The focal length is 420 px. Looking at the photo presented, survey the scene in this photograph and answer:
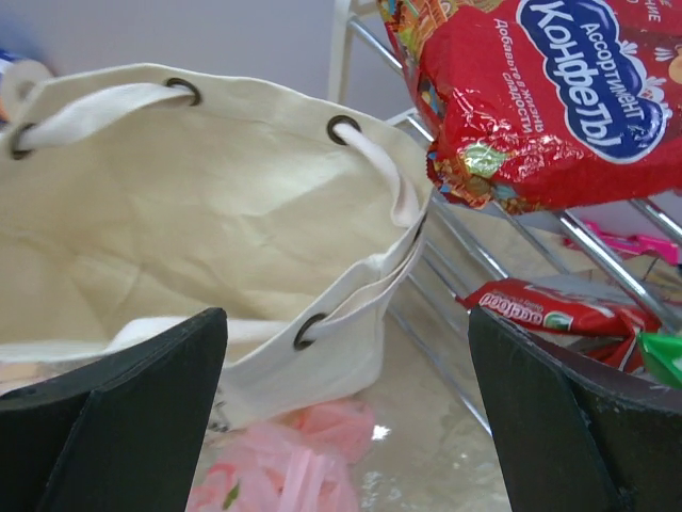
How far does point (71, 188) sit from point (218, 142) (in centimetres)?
14.0

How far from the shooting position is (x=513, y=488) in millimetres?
109

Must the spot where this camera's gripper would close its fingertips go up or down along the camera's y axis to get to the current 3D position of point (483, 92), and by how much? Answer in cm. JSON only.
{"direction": "up", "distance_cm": 10.6}

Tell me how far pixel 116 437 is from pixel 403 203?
25.3cm

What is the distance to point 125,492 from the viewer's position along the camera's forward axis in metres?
0.083

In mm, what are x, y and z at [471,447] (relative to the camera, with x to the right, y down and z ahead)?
(154, 233, 525)

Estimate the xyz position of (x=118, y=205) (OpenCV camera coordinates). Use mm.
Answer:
(-232, -58, 419)

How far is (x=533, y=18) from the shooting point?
0.240 metres

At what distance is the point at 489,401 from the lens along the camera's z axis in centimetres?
12.6

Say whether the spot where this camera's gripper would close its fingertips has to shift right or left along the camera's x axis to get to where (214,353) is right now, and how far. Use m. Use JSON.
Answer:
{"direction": "left", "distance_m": 0.042}

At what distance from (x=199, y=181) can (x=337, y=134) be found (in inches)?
6.18

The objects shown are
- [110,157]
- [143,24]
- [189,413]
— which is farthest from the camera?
[143,24]

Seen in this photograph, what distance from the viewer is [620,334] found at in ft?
0.750

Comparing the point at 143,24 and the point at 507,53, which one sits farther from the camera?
the point at 143,24

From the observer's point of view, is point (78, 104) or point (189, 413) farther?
point (78, 104)

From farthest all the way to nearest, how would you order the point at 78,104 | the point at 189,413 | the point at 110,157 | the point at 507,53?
1. the point at 110,157
2. the point at 78,104
3. the point at 507,53
4. the point at 189,413

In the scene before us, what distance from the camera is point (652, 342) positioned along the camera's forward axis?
160 mm

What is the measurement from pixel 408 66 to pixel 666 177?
0.513ft

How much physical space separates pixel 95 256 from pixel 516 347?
47.6cm

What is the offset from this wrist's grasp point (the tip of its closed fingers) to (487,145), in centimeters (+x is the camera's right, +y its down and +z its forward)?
(7.1, -7.7, 6.0)

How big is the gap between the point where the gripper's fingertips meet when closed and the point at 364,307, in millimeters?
115

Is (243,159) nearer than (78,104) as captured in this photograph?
No

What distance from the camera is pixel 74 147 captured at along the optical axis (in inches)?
13.27

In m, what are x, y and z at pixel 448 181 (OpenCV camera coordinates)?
(0.054, -0.044, 0.230)

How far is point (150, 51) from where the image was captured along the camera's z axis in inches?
23.09

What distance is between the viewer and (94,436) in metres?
0.072

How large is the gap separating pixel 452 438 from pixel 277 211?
1.176 ft
